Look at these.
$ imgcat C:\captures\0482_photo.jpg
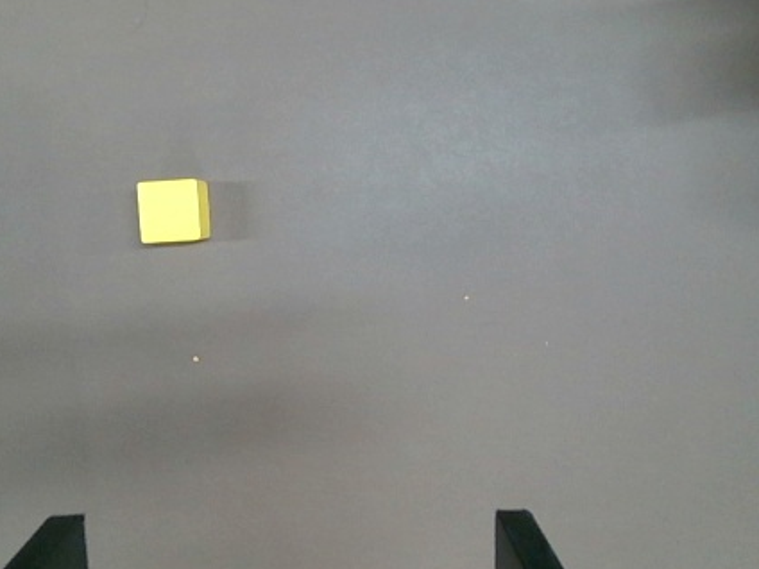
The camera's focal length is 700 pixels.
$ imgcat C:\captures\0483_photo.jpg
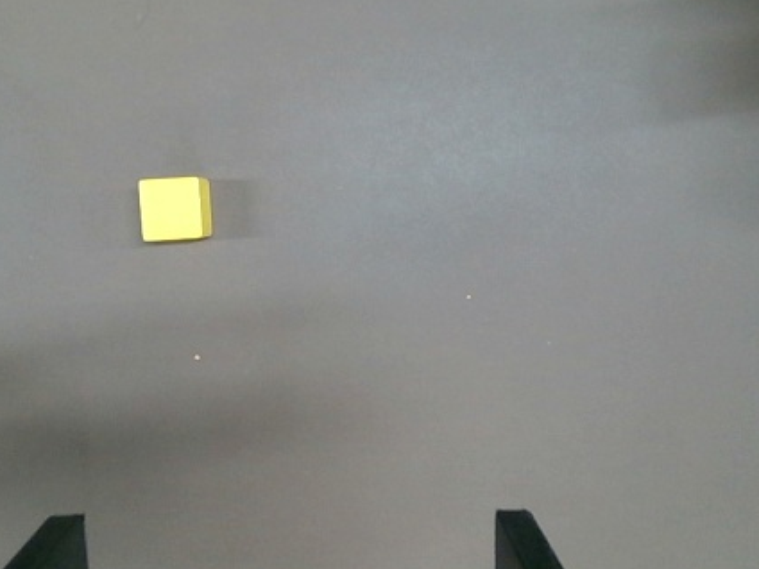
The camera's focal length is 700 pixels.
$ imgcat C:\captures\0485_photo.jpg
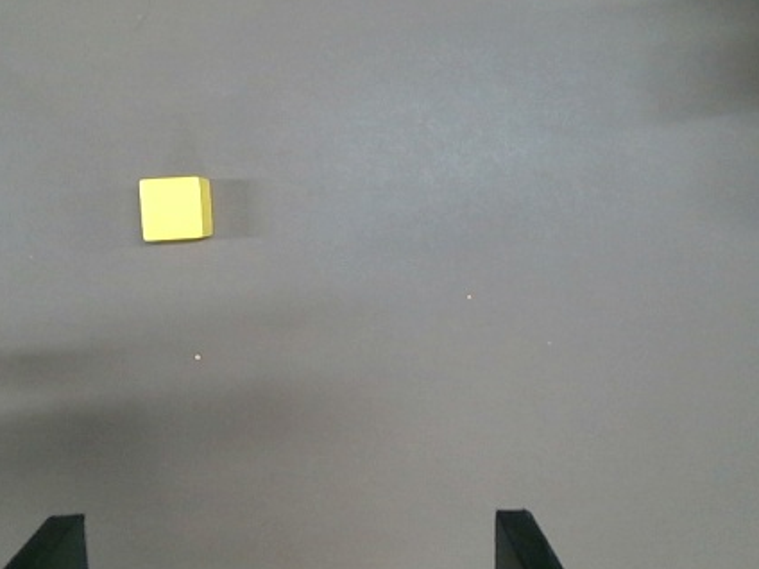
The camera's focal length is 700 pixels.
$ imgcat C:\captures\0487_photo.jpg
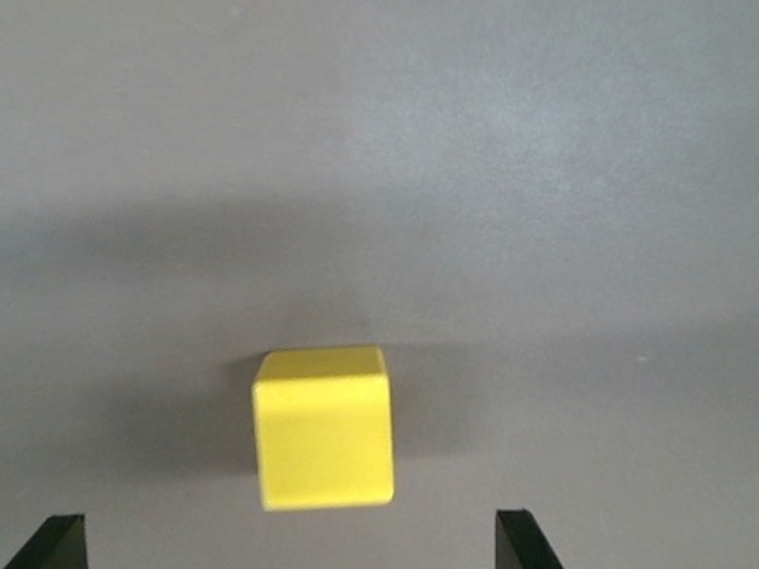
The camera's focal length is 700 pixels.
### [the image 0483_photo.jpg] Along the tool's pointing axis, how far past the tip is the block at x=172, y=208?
Approximately 406 mm

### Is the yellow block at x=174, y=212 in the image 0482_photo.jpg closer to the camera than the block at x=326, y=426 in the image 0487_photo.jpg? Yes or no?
No

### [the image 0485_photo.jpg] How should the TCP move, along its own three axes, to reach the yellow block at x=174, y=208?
Left 116 mm, up 65 mm and forward 405 mm

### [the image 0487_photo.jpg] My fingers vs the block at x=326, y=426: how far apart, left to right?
Right 8 mm

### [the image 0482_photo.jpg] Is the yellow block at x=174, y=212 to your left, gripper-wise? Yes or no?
Yes

